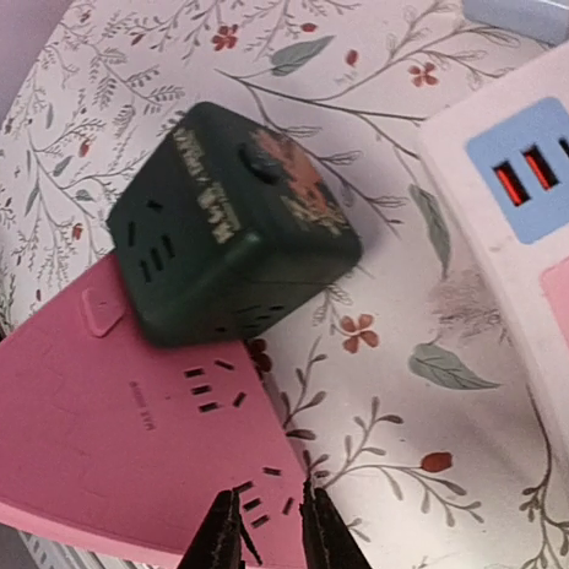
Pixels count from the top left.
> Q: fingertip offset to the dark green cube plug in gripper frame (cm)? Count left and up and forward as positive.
[+1, +6, +4]
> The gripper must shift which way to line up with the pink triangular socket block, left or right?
left
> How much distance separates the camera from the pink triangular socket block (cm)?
10
